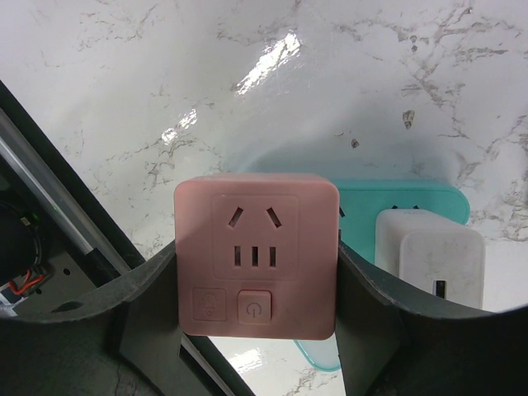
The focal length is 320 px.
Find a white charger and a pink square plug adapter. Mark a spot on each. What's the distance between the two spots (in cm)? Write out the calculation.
White charger: pixel (426, 249), depth ≈ 12.5 cm
Pink square plug adapter: pixel (257, 234), depth ≈ 11.6 cm
Offset in the image plane ≈ 6.6 cm
Depth offset = 12.5 - 11.6 = 0.9 cm
Distance = √(offset in the image plane² + depth offset²) = √(6.6² + 0.9²) = 6.7 cm
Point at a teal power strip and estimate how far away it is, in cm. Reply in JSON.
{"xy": [364, 198], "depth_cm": 17.9}
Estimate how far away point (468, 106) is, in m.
0.183
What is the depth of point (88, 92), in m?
0.223
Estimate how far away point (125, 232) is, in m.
0.255
